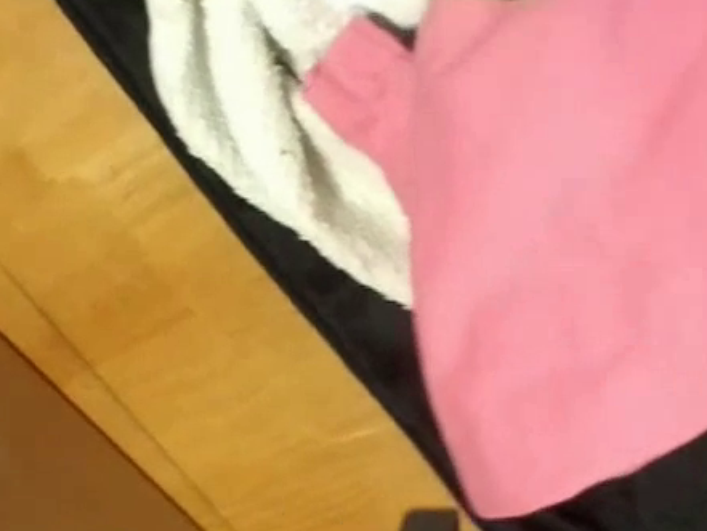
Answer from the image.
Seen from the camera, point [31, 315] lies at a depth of 575 millimetres.
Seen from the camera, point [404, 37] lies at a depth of 373 millimetres.
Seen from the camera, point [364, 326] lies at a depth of 494 millimetres.
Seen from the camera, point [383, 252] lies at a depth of 426 millimetres.
